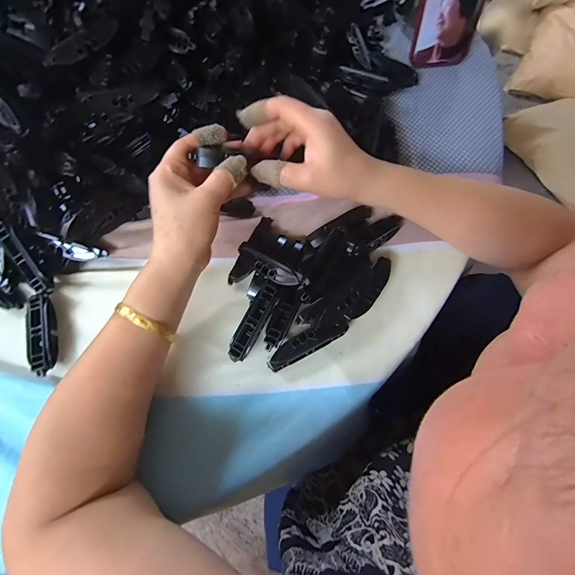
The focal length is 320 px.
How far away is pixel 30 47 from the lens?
0.299m

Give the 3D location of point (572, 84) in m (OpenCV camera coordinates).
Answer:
(1.233, -0.876, 1.369)

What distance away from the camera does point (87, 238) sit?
1.079ft

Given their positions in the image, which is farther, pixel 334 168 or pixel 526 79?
pixel 526 79

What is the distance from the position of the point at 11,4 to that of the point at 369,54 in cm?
36.7

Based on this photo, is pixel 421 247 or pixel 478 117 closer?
pixel 421 247

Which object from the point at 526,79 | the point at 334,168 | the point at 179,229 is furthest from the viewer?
the point at 526,79

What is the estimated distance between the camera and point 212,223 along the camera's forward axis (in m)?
0.252

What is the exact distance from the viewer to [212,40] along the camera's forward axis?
0.342 m

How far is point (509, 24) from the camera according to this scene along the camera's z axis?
58.63 inches

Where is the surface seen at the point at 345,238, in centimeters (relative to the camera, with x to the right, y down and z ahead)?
(5.6, -4.7, 30.5)

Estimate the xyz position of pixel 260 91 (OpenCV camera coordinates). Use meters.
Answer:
(-0.032, -0.232, 0.375)

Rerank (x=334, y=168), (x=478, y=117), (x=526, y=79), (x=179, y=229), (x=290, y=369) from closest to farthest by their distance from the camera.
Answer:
1. (x=179, y=229)
2. (x=334, y=168)
3. (x=290, y=369)
4. (x=478, y=117)
5. (x=526, y=79)

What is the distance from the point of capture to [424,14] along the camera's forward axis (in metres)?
0.390

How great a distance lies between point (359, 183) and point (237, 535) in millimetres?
1092

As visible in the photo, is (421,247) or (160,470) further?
(421,247)

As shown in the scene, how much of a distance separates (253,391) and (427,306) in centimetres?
19.1

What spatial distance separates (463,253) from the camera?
12.79 inches

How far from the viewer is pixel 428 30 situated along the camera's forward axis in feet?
1.311

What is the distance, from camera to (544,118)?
124.0 cm

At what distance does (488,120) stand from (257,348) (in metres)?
0.404

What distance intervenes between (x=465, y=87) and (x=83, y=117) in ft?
1.543

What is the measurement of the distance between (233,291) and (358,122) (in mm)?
245
